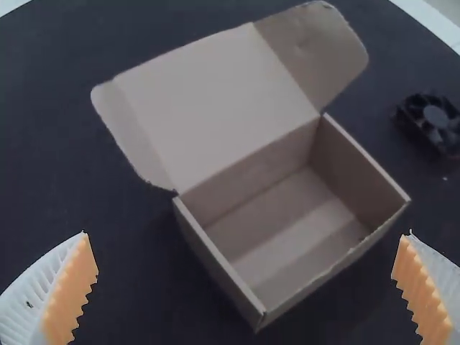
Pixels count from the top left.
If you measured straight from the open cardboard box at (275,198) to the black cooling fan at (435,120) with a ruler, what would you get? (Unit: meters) 0.253 metres
